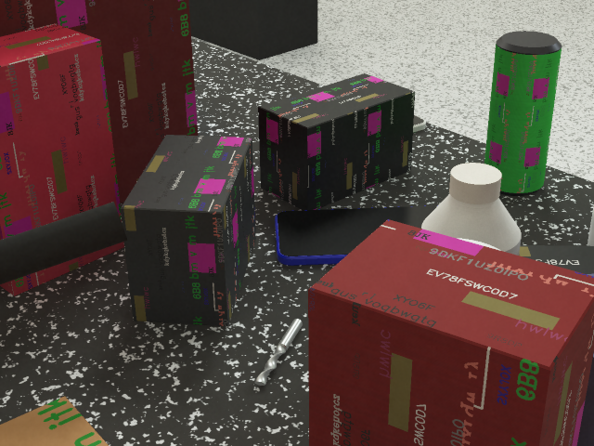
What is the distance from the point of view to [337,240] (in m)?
0.712

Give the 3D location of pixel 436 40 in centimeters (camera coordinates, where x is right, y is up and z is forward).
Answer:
(58.1, 75.8, 377.1)

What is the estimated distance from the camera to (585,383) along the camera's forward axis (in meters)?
0.389

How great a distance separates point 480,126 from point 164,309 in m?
2.462

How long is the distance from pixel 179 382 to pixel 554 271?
280 mm

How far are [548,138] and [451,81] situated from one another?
2.626 meters

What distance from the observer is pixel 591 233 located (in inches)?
27.23

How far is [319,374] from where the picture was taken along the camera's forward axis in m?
0.384

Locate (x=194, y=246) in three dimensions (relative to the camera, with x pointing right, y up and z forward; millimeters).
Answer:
(-67, -16, 597)

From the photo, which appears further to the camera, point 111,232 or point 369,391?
point 111,232

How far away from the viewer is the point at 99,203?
2.260ft

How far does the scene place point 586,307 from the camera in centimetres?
35.2

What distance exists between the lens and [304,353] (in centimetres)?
59.8

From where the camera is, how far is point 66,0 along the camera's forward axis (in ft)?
2.246

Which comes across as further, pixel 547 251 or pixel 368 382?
pixel 547 251

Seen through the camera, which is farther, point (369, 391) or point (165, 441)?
point (165, 441)

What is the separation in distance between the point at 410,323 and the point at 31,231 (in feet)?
0.715
